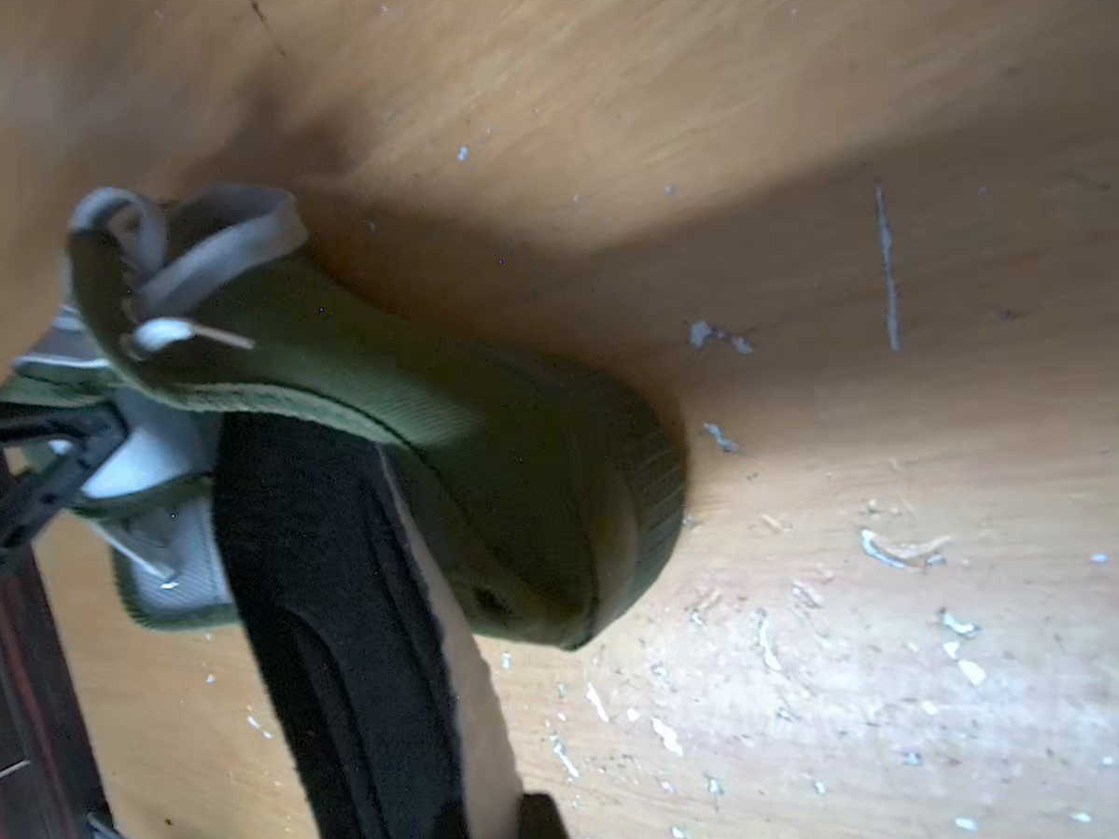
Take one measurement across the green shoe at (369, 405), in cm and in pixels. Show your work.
True span ≈ 17.8 cm
Edges: (67, 250), (667, 558)
Span in the image = √((667 − 67)² + (558 − 250)²) = 674 px
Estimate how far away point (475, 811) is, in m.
0.08
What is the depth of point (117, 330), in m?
0.16
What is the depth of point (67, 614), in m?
0.58
